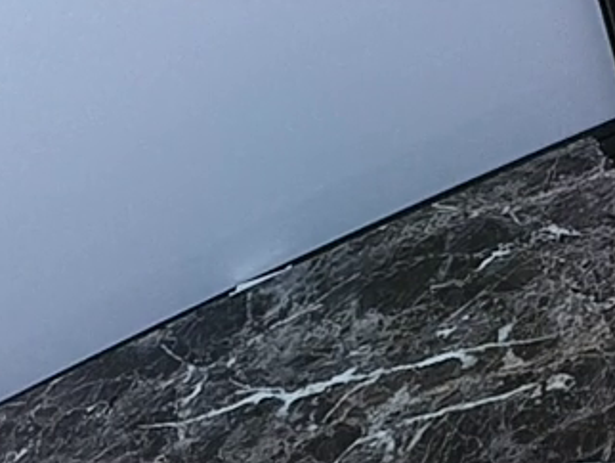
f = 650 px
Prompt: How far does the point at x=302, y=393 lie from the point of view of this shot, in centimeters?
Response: 44.5 cm

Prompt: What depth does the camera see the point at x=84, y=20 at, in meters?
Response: 0.474 m

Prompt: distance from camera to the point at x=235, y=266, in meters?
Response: 0.606 m

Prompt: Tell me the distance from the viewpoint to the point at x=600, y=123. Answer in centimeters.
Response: 52.6 cm

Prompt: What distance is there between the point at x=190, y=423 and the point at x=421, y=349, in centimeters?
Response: 18.9 cm

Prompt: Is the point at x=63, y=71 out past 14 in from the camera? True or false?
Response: true

